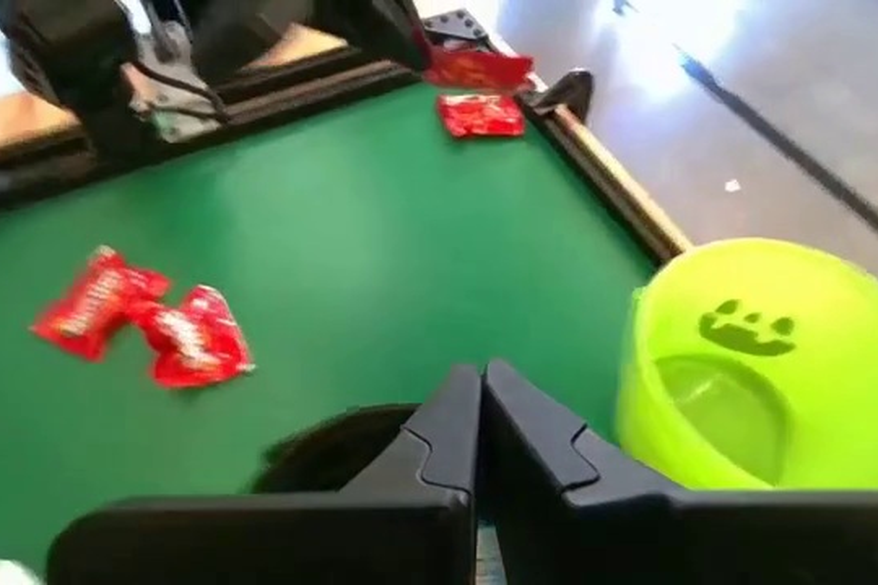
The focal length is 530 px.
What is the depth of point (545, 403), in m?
0.08
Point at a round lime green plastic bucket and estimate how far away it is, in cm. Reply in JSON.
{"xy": [784, 389], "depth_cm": 33.9}
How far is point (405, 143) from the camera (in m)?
0.51
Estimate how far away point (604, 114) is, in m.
1.84
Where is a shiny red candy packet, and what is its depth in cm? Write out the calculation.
Location: (78, 324)
Edges: (66, 348), (133, 268)
Size in pixels = sqrt((133 - 66)^2 + (348 - 268)^2) = 104 px
True size ≈ 7.6 cm
Distance from the camera = focal length * true size / size in pixels = 530 * 7.6 / 104 = 38.7 cm
